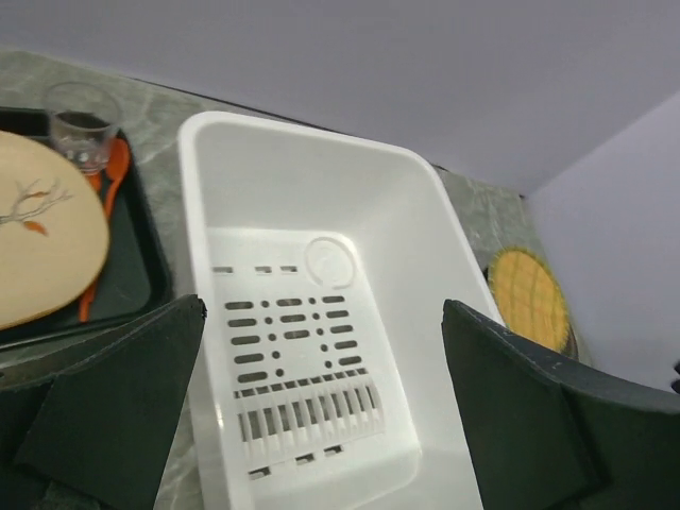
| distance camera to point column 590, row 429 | 6.1 cm |
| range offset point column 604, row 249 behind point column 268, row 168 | 39.2 cm |
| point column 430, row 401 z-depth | 44.6 cm |
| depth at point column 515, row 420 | 8.7 cm |
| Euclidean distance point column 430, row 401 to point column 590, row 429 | 41.1 cm |
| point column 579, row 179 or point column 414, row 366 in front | point column 414, row 366 |
